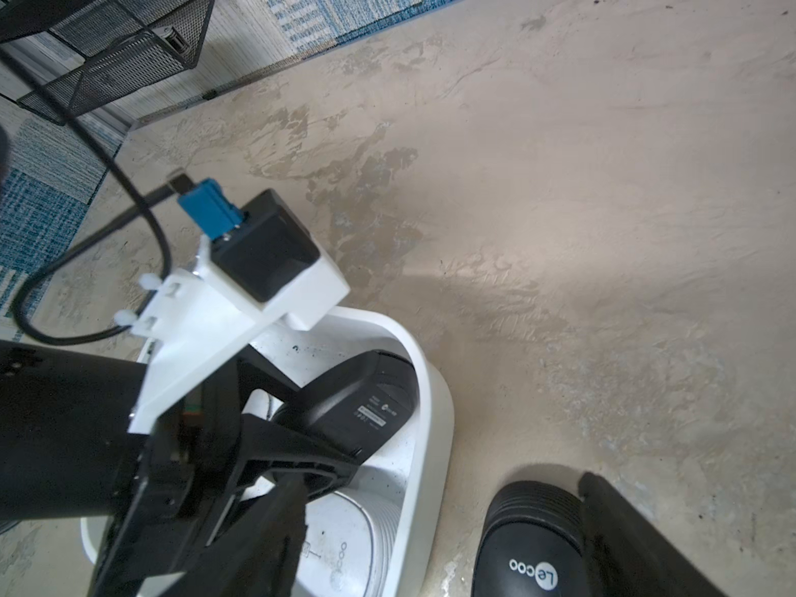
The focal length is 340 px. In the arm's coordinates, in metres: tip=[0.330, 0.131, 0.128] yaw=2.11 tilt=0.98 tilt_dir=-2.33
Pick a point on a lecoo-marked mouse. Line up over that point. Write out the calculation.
Lecoo-marked mouse: pixel (531, 545)
Going straight down, the gripper lands at: (513, 493)
Offset right in the image ≈ 0.008 m
Offset up in the image ≈ -0.020 m
Image right, in the arm's axes = (cos(yaw), sin(yaw)) = (cos(2.11), sin(2.11)) = (-0.513, 0.858)
Image up, in the arm's axes = (-sin(yaw), cos(yaw)) = (-0.858, -0.513)
Move = offset right × image right + offset up × image up = 0.008 × (-0.513, 0.858) + (-0.020) × (-0.858, -0.513) = (0.013, 0.017) m
Goal = tip + move = (0.330, 0.131) + (0.013, 0.017) = (0.343, 0.148) m
Length of the move = √(0.013² + 0.017²) = 0.021 m
Lined up before moving (within 0.02 m)? 0.021 ≥ 0.02, so no
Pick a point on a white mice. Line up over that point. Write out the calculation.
White mice: pixel (351, 529)
Going straight down, the gripper lands at: (513, 493)
Offset right in the image ≈ -0.087 m
Offset up in the image ≈ -0.018 m
Image right, in the arm's axes = (cos(yaw), sin(yaw)) = (cos(2.11), sin(2.11)) = (-0.513, 0.858)
Image up, in the arm's axes = (-sin(yaw), cos(yaw)) = (-0.858, -0.513)
Move = offset right × image right + offset up × image up = -0.087 × (-0.513, 0.858) + (-0.018) × (-0.858, -0.513) = (0.060, -0.065) m
Goal = tip + move = (0.330, 0.131) + (0.060, -0.065) = (0.390, 0.066) m
Length of the move = √(0.060² + (-0.065)²) = 0.088 m
Lined up before moving (within 0.02 m)? 0.088 ≥ 0.02, so no
